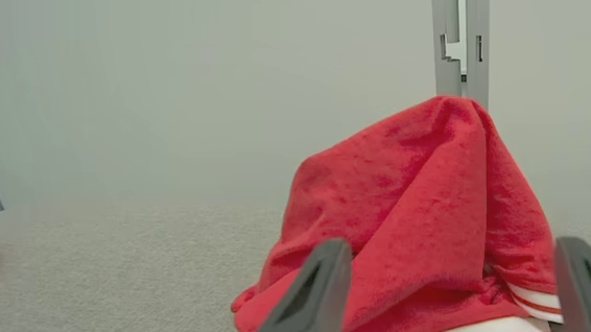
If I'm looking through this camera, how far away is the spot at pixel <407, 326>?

257 millimetres.

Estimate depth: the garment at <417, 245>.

253 millimetres.

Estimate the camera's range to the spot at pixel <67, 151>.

1144 millimetres.

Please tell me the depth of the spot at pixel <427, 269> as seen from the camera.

249 millimetres.

